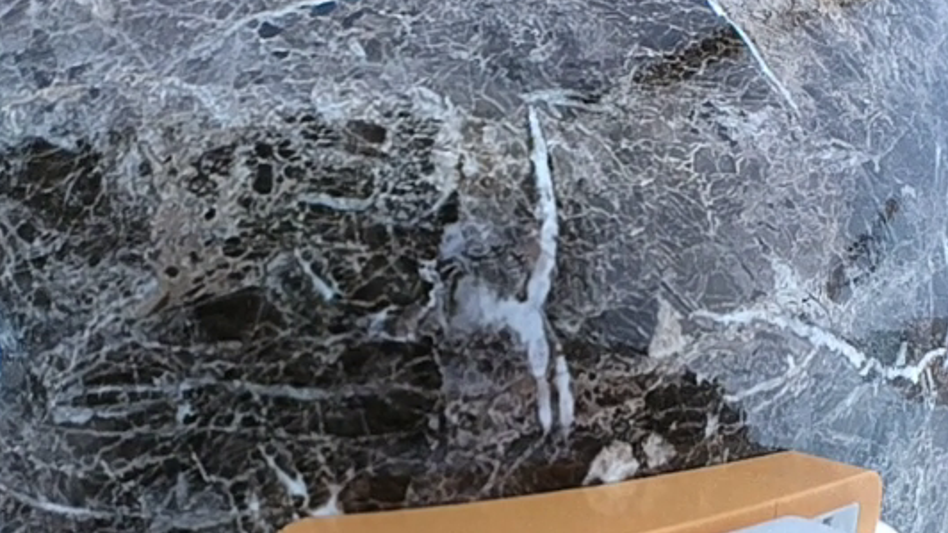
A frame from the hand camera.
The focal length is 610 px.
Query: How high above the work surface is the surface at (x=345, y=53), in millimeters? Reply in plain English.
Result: Measured up from the work surface, the surface at (x=345, y=53) is at 0mm.
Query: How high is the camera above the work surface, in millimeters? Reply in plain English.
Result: The lens's height over the work surface is 112mm.
